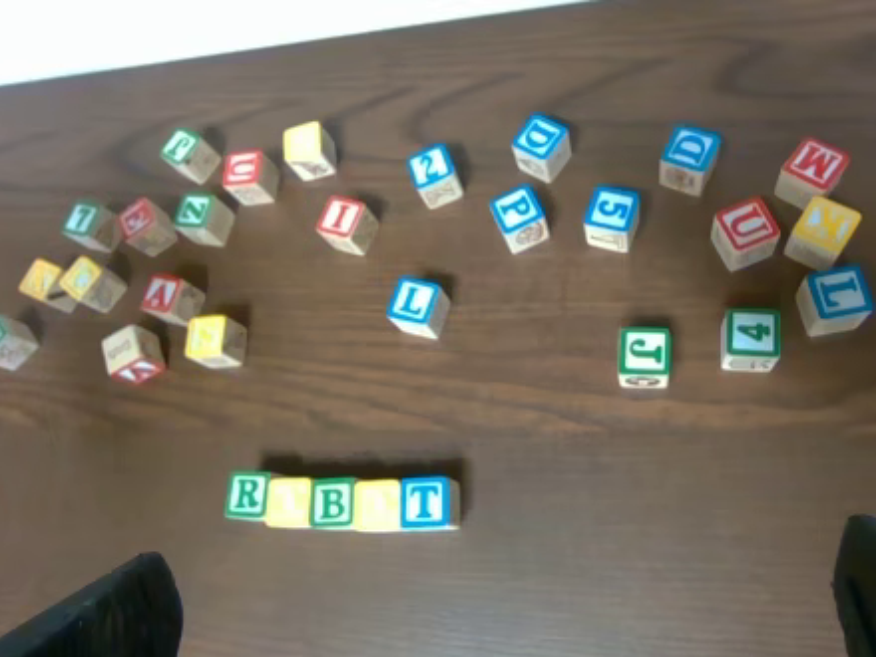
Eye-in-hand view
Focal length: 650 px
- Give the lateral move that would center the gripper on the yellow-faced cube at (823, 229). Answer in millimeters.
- From here, 200 mm to the right.
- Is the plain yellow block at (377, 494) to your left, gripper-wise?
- yes
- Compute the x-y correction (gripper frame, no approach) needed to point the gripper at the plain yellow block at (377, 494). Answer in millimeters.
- Shift 70 mm to the left and 174 mm down.
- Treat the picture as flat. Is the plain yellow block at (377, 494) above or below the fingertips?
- The plain yellow block at (377, 494) appears above the fingertips in the picture.
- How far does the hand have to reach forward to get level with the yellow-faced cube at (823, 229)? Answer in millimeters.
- 314 mm or so.
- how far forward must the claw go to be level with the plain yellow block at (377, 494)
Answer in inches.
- I'd say 10.1 in.
